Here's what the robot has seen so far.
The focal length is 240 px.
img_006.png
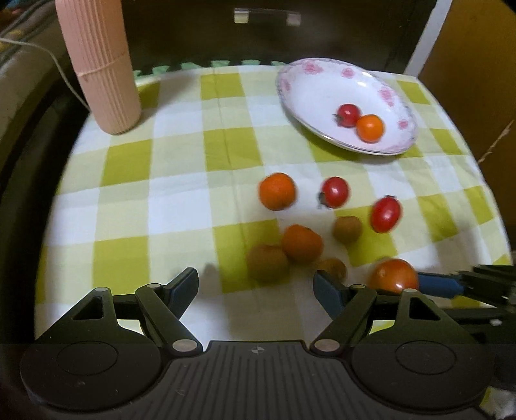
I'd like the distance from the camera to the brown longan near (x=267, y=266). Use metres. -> Around 0.171 meters.
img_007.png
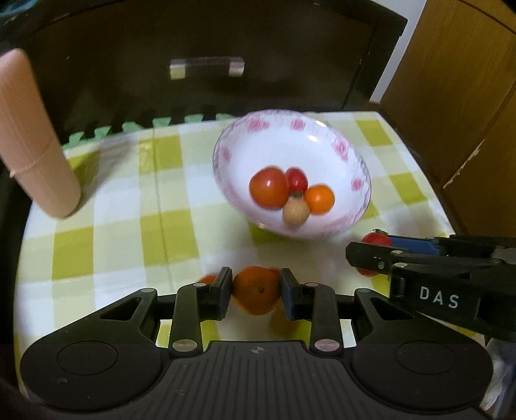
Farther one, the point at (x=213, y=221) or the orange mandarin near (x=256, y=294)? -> My answer is the point at (x=213, y=221).
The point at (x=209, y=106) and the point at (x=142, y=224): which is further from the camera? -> It's the point at (x=209, y=106).
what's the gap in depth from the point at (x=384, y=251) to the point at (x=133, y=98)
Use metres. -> The point at (x=133, y=98) is farther by 0.129 meters.
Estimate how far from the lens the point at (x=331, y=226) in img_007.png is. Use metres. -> Somewhere near 0.241 meters.
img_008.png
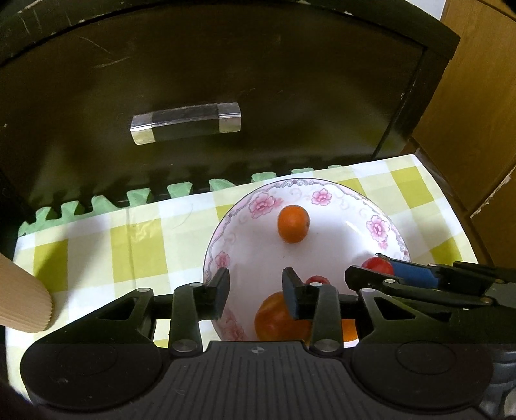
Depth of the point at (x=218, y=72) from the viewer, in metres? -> Depth: 0.158 meters.
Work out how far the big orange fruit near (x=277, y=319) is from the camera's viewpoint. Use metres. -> The big orange fruit near (x=277, y=319) sits about 0.147 meters away.
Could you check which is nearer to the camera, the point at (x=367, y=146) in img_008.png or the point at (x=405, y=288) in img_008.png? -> The point at (x=405, y=288) in img_008.png is nearer.
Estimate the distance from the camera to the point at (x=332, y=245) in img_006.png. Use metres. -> Estimated at 0.204 meters.
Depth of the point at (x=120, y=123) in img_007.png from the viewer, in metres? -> Depth: 0.289 meters.
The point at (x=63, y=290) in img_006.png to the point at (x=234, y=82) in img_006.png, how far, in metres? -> My estimate is 0.314 meters.
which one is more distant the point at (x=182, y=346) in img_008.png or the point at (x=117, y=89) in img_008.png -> The more distant is the point at (x=117, y=89) in img_008.png.
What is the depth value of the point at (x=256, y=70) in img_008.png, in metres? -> About 0.164 meters from the camera.
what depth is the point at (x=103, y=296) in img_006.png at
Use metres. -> About 0.079 meters from the camera.
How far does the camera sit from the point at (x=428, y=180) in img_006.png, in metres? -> I'd estimate 0.249 meters.
